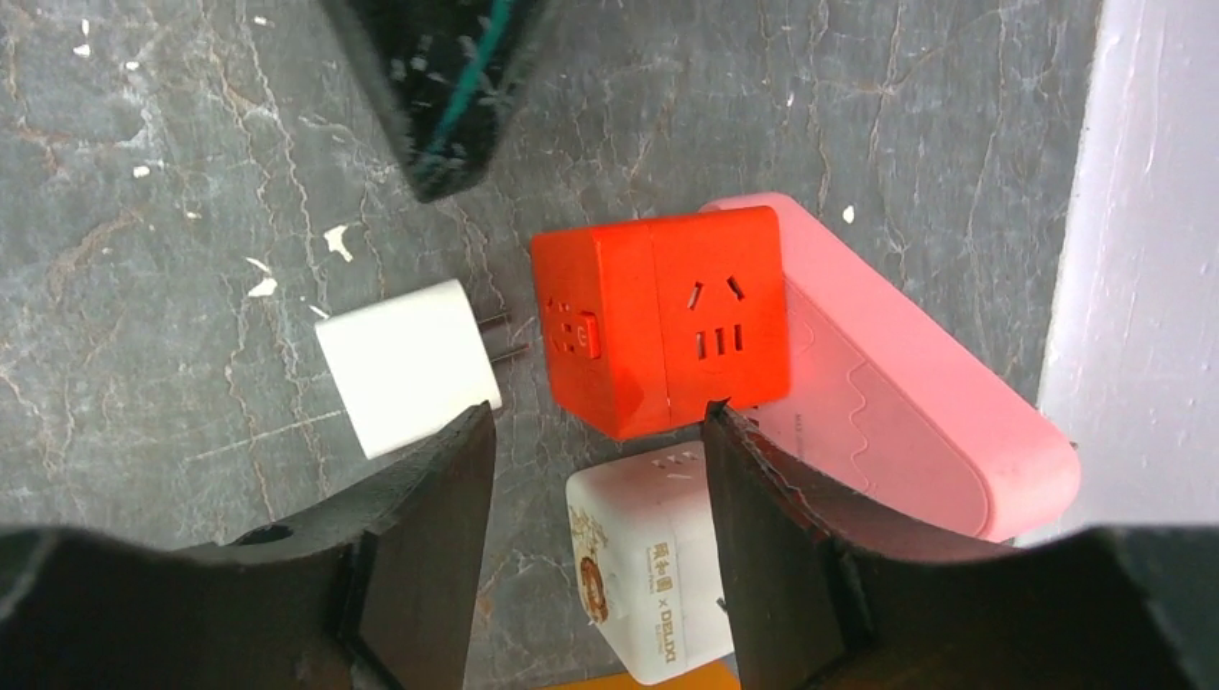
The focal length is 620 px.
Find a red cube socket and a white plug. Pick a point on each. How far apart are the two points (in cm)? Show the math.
Red cube socket: pixel (661, 301), depth ≈ 16.8 cm
White plug: pixel (404, 351), depth ≈ 17.6 cm
Gap in the image plane ≈ 7.3 cm
Depth gap = 17.6 - 16.8 = 0.8 cm
Distance = √(gap in the image plane² + depth gap²) = √(7.3² + 0.8²) = 7.3 cm
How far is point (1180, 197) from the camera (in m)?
0.306
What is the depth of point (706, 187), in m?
0.237
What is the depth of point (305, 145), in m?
0.183
